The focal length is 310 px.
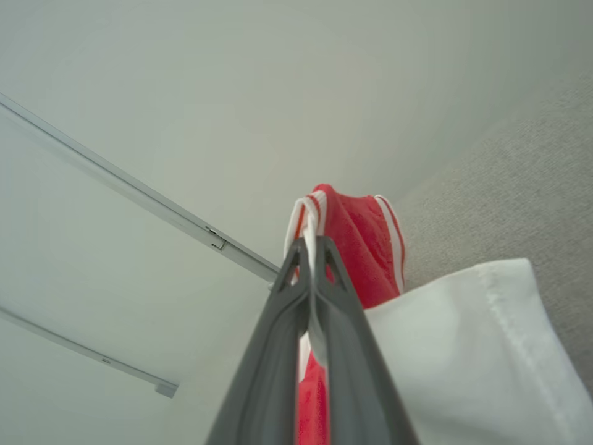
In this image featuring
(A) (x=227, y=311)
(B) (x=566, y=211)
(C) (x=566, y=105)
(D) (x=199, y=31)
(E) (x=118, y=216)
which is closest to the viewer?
(B) (x=566, y=211)

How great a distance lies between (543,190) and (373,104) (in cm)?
38.0

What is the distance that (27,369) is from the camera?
1076 millimetres

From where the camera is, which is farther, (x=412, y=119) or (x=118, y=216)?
(x=118, y=216)

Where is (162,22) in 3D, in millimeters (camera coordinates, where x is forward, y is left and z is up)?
(504, 227, 338)

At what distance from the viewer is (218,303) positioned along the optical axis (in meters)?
0.945

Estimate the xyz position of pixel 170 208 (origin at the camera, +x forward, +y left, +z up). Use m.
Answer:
(0.744, 0.308, 0.034)

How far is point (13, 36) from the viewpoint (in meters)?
0.543

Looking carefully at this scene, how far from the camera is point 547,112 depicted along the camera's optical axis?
269 millimetres

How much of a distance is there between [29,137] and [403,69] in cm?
79.4

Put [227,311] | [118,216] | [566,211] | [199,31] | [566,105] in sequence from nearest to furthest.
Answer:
[566,211] → [566,105] → [199,31] → [118,216] → [227,311]

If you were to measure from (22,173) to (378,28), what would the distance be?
2.820ft

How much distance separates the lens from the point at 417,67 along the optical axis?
1.629 ft

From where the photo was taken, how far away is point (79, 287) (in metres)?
0.963

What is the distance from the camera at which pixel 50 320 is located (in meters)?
1.095

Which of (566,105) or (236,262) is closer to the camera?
(566,105)

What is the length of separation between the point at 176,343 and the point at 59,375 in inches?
19.11

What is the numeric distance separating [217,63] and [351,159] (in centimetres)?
30.9

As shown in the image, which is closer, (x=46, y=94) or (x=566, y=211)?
(x=566, y=211)

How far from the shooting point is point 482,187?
0.274 meters

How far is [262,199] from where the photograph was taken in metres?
0.713

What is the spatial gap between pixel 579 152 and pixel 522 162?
0.042m

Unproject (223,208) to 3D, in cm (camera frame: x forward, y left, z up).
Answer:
(74.2, 17.8, 3.4)
